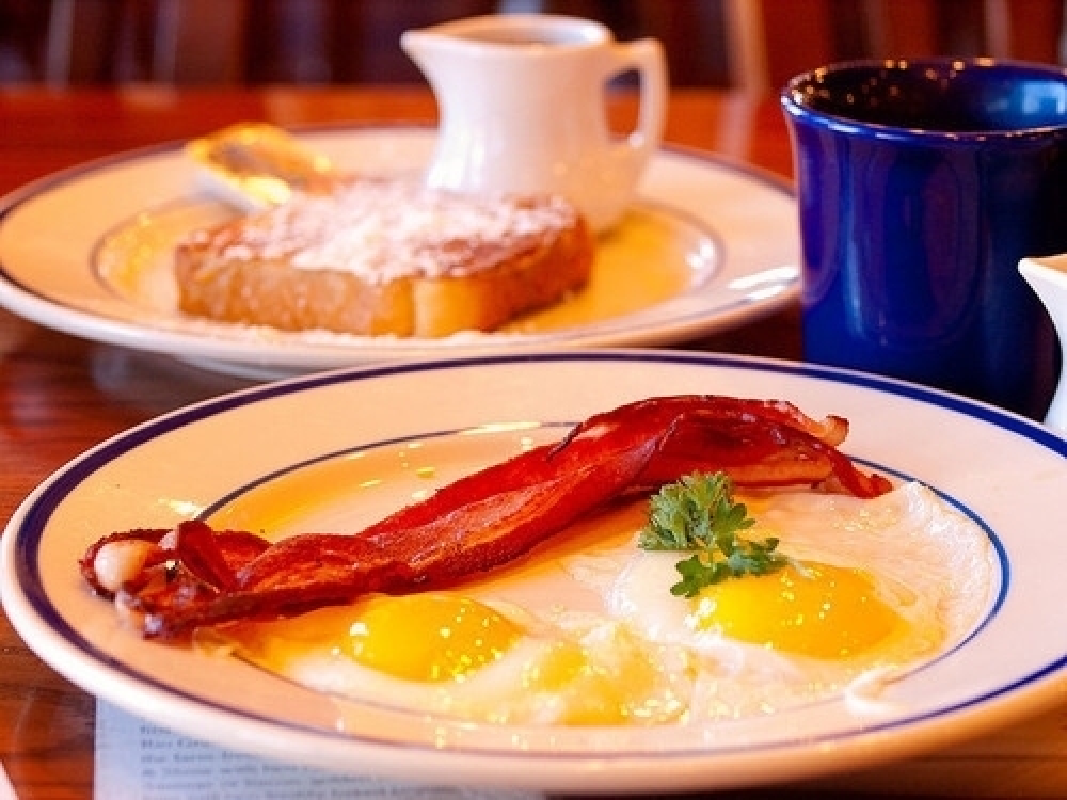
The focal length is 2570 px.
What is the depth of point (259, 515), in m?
0.603
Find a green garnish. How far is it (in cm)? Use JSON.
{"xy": [707, 532], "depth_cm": 56.0}
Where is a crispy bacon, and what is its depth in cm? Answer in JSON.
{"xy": [479, 510], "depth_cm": 58.0}
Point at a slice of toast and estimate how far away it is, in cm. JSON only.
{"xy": [385, 261], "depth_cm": 76.2}
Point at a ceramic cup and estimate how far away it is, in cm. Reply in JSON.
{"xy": [538, 107], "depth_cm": 86.4}
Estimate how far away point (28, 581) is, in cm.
53.1
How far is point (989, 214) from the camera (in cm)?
65.2
